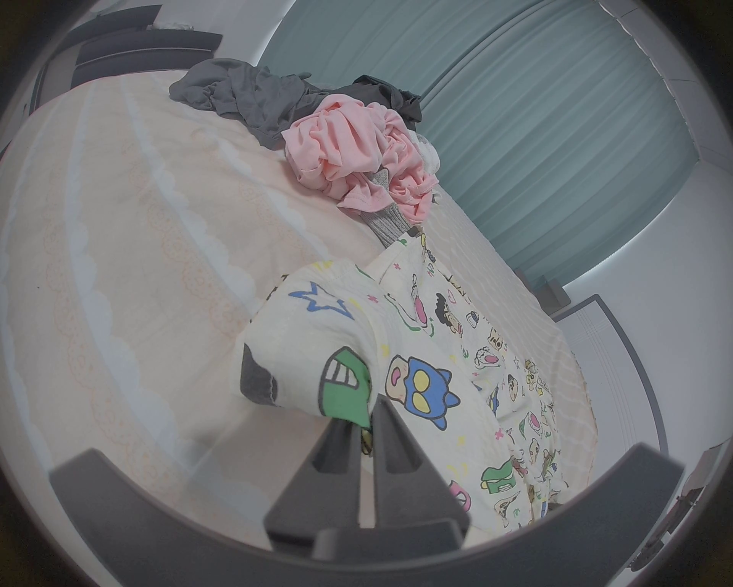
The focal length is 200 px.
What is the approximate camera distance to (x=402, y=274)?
17.4 cm

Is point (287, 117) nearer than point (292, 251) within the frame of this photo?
No

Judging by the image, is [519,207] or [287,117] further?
[519,207]

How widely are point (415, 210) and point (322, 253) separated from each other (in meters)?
0.232

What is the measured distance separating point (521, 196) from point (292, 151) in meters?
1.525

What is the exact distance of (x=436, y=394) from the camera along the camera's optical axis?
0.108 m

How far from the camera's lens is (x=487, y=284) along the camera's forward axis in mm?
461

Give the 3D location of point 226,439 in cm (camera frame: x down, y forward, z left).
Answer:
(6.7, 6.5, 6.4)

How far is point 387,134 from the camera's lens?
0.243 metres

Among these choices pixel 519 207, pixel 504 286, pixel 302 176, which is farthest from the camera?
pixel 519 207

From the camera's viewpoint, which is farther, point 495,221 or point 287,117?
point 495,221

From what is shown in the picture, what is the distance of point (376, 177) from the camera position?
0.243 m

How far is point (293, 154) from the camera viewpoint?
159mm

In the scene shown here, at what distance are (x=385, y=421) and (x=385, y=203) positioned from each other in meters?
0.222

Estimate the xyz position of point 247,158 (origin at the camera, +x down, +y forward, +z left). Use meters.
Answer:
(-0.146, 0.168, 0.128)

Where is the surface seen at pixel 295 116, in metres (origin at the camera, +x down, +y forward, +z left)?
(-0.243, 0.205, 0.097)

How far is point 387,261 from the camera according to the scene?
0.584 feet

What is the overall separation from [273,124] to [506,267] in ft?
3.859

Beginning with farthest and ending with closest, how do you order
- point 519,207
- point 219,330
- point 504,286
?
point 519,207, point 504,286, point 219,330

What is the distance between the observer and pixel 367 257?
7.99 inches

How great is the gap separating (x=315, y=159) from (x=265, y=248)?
0.099m

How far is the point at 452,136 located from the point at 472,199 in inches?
17.71

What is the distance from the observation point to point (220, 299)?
97 mm
